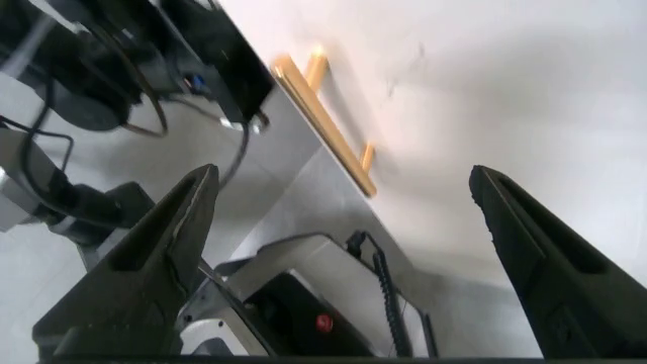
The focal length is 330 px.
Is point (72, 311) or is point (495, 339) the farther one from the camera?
Point (495, 339) is farther.
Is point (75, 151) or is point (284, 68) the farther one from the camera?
Point (75, 151) is farther.
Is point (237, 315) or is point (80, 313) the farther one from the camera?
Point (237, 315) is farther.
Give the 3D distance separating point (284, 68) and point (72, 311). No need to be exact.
0.19 m or so.
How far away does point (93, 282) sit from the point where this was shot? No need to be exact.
Roughly 0.07 m.
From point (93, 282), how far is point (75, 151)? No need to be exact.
roughly 0.68 m
